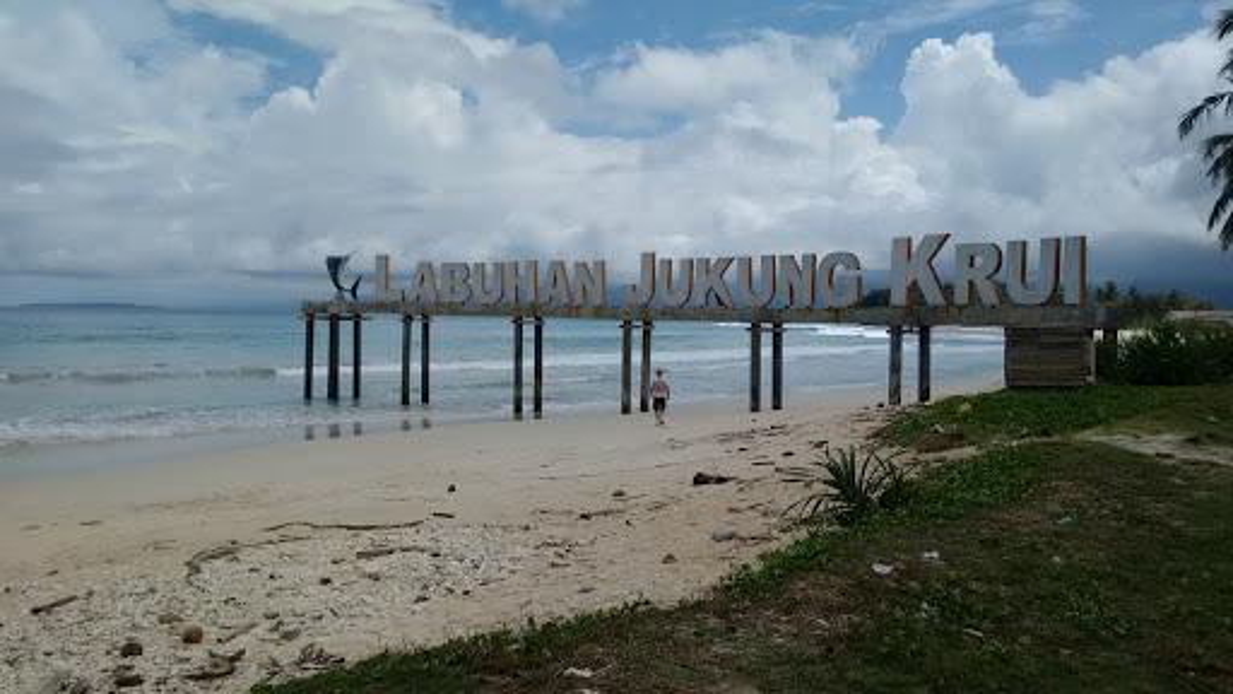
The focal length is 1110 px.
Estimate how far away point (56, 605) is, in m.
8.578
